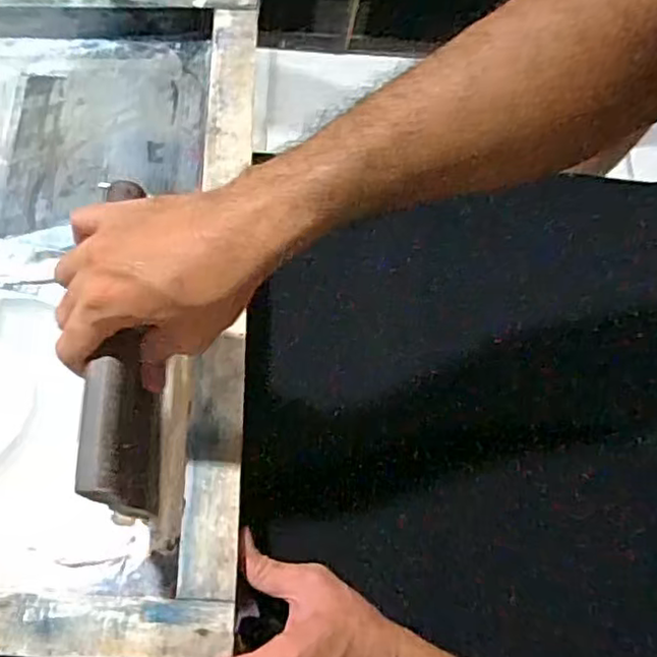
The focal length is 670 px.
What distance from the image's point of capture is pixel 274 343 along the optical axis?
61.2 cm

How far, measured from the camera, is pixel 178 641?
37.4 centimetres

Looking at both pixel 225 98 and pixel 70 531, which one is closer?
pixel 70 531

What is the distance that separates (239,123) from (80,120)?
14.6 cm

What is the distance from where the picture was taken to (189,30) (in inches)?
24.41

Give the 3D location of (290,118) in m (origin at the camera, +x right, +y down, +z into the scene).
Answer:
(-0.107, -0.476, 1.573)

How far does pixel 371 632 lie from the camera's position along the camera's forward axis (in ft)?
1.314

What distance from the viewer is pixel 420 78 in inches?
13.45

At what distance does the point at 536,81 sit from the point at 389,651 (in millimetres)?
313

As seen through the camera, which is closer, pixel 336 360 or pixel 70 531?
pixel 70 531

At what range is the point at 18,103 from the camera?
0.570m

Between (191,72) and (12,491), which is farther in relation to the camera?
(191,72)

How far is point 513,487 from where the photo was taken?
0.600m

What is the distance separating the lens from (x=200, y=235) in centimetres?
32.6

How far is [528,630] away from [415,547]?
0.333ft

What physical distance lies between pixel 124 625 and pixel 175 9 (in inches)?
20.45

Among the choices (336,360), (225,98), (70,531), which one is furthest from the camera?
(336,360)

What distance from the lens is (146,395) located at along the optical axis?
15.33 inches

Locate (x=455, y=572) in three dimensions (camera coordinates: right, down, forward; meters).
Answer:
(0.098, 0.205, 0.576)

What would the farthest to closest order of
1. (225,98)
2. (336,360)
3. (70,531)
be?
(336,360) > (225,98) > (70,531)

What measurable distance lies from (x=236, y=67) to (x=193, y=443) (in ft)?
1.087

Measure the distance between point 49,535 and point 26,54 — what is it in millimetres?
444

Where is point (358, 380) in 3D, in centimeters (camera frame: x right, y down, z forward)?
(2.0, 5.0, 62.2)
